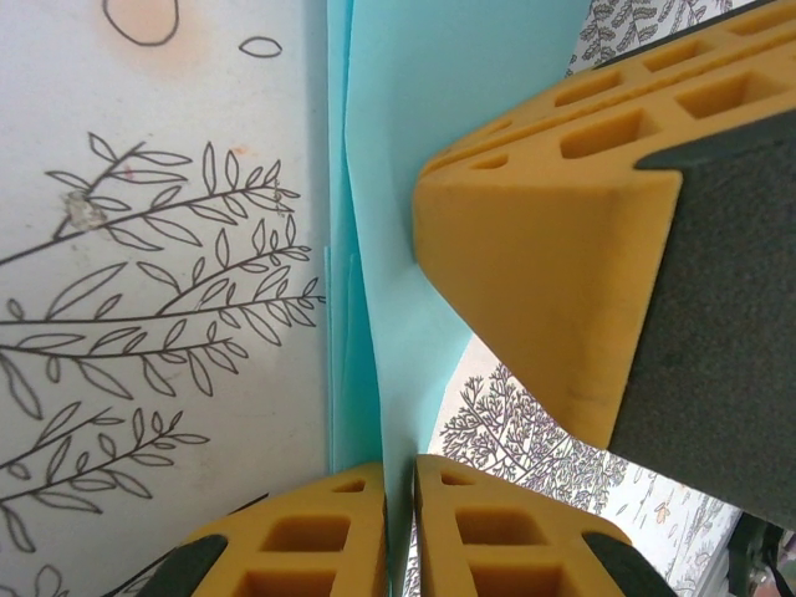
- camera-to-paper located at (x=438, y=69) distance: 8.2 centimeters
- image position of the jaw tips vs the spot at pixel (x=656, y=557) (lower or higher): Higher
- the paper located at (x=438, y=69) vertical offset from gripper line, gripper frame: Up 7.1 centimeters
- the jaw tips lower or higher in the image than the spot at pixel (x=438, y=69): Lower
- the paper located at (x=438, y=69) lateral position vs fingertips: Right 0.6 centimeters
